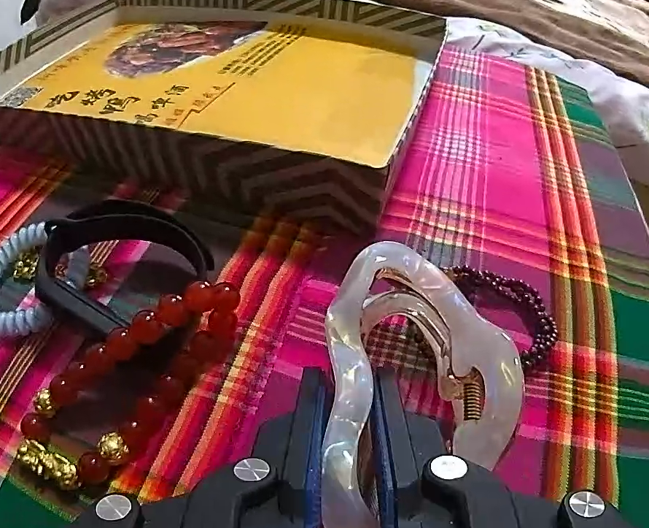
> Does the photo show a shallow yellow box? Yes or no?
Yes.
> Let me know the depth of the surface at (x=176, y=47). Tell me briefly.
31.3 centimetres from the camera.
